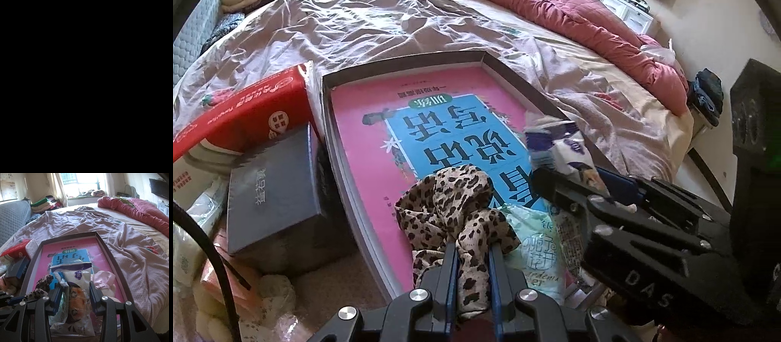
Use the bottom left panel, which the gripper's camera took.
- Is the point at [68, 329] nearer to the point the photo was taken from than the point at [28, 229]? Yes or no?
= Yes
- Say which is more distant from the camera: the printed snack packet seen at [77, 290] or the point at [119, 276].
= point at [119, 276]
- Estimate the camera's range to the point at [120, 283]. (in cm) Round it.
= 15
- Which has the larger depth value, the point at [56, 230] or the point at [136, 257]?
= point at [56, 230]
